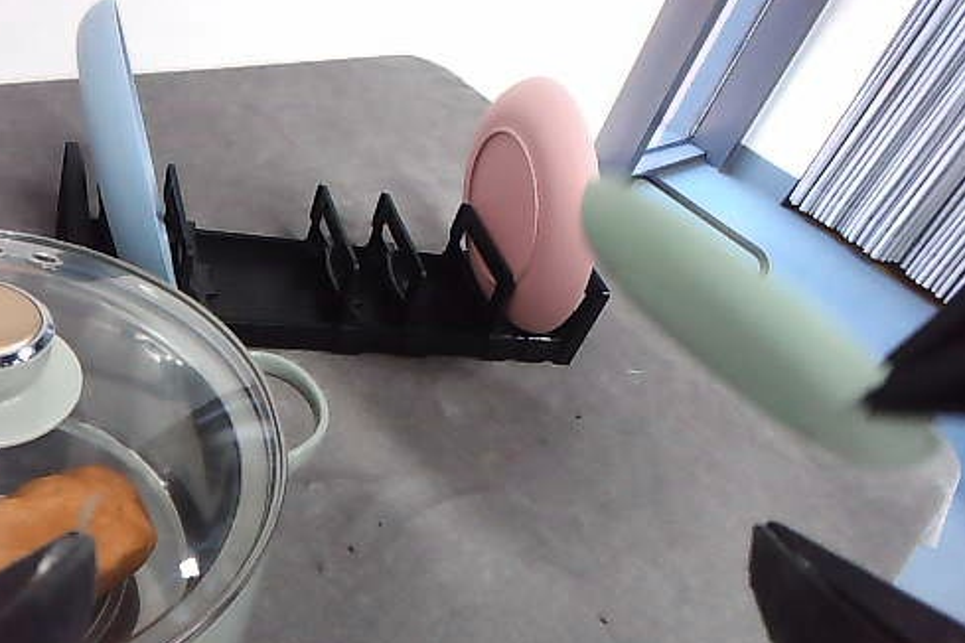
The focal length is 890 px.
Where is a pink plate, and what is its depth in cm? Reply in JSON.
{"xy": [531, 164], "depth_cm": 65.2}
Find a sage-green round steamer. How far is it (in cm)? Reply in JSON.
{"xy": [176, 407], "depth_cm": 43.8}
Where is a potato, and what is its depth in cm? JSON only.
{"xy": [91, 500], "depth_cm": 38.9}
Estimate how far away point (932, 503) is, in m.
0.802
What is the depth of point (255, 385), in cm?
42.5
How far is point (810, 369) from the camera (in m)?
0.372
